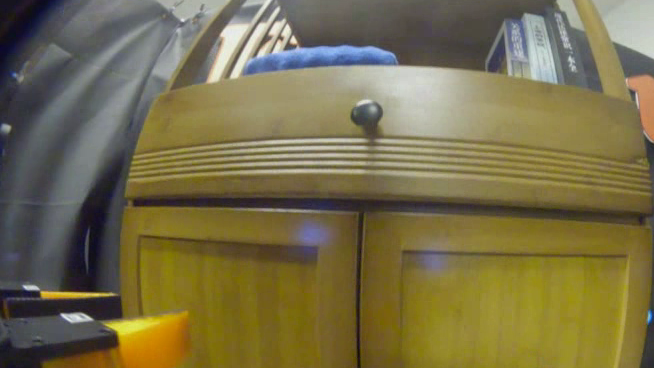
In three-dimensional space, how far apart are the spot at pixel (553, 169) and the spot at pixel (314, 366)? 277 mm
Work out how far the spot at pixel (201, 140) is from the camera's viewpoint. 298 mm
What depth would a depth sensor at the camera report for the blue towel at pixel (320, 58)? 338 mm
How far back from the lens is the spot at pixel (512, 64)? 417 mm
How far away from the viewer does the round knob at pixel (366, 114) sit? 250 mm
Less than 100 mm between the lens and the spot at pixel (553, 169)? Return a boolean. False
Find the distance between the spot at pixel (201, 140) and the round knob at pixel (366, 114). 163 mm
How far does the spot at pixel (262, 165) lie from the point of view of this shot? 271 mm
